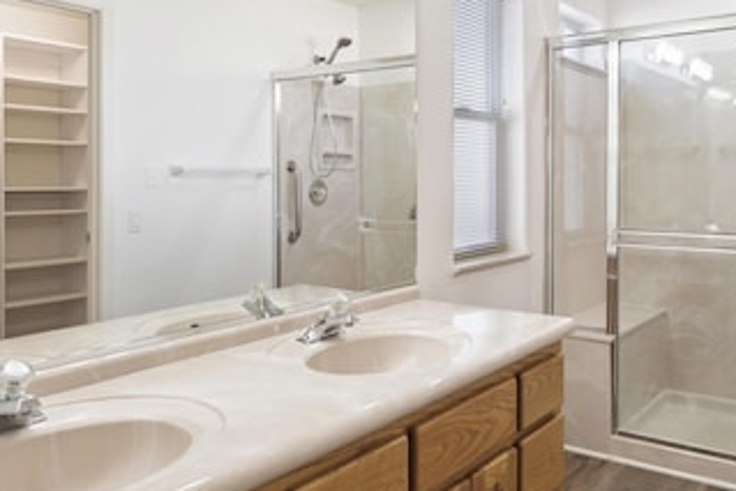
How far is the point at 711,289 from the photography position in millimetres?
3223

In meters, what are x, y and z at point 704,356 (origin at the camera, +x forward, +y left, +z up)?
(3.27, -1.58, -0.51)

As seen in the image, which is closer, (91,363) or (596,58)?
(91,363)

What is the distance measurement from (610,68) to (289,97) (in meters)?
1.72

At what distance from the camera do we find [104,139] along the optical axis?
149 cm

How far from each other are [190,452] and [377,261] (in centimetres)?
124

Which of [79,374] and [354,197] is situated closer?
[79,374]

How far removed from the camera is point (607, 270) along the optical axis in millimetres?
3061

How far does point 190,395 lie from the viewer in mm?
1349

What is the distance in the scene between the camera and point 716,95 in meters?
3.09

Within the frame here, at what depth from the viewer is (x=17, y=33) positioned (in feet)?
4.34

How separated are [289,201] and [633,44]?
1908 millimetres

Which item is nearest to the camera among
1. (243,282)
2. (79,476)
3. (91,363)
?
(79,476)

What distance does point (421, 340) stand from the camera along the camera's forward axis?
6.22 ft

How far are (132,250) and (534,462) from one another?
111 cm

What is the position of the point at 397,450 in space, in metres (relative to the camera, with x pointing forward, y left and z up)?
(1.34, -0.06, -0.38)

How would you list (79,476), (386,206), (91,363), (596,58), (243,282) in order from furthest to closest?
(596,58) > (386,206) > (243,282) > (91,363) > (79,476)

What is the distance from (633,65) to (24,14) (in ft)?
8.41

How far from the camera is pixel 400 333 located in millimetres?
1921

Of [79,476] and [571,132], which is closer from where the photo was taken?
[79,476]

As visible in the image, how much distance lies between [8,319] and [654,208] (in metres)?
2.70

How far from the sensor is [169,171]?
1.63m

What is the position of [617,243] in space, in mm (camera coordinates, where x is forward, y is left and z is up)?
(3031, -1094, 15)
